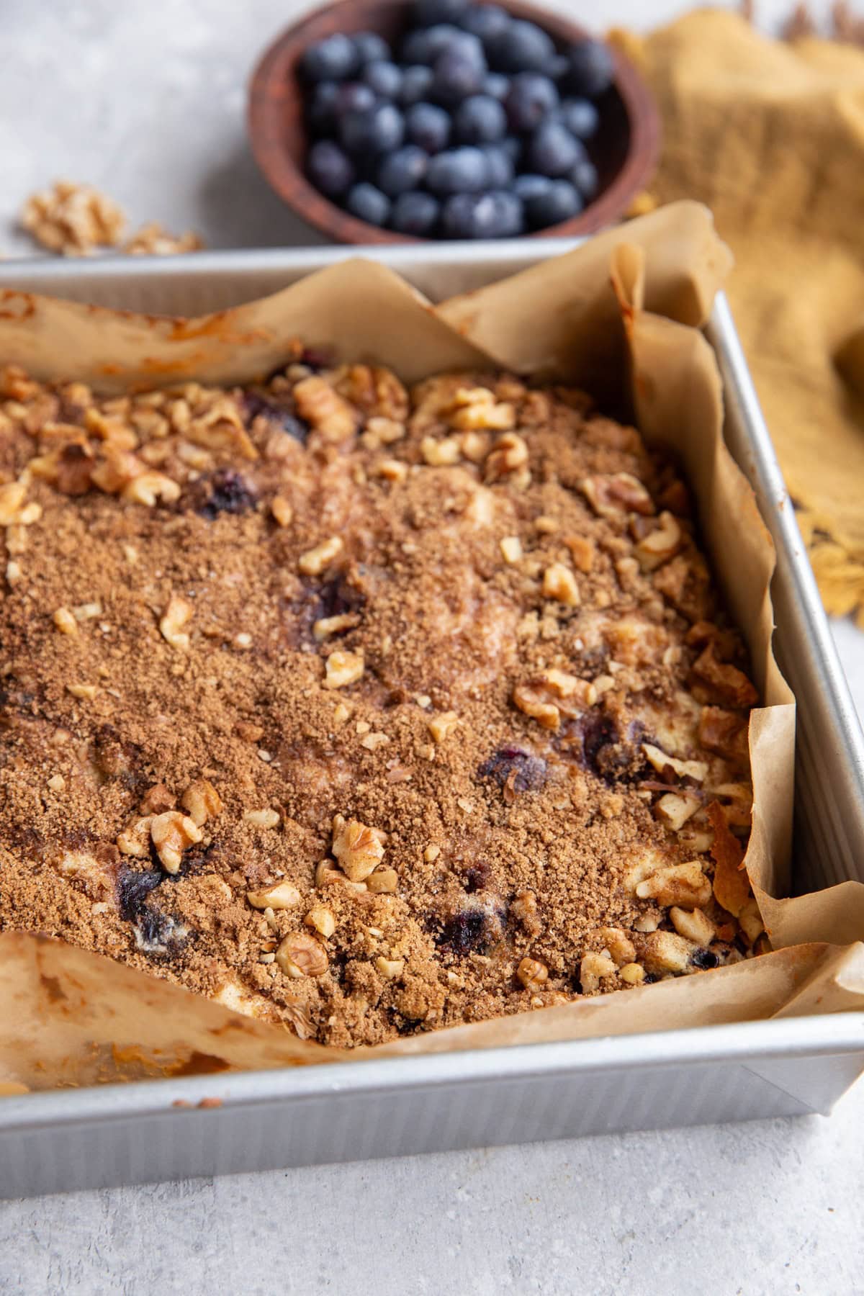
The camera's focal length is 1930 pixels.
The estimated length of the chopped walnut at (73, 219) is 1.2 inches.
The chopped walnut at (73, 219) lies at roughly 21.6 inches from the camera.
